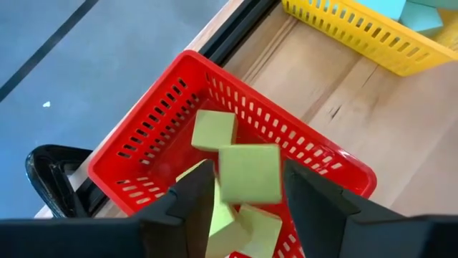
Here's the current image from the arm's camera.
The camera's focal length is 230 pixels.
the light yellow-green rectangular block near [227, 235] side relative to gripper (left/right) ... left
depth to the light yellow-green rectangular block near [227, 235] (cm) ... 14.3
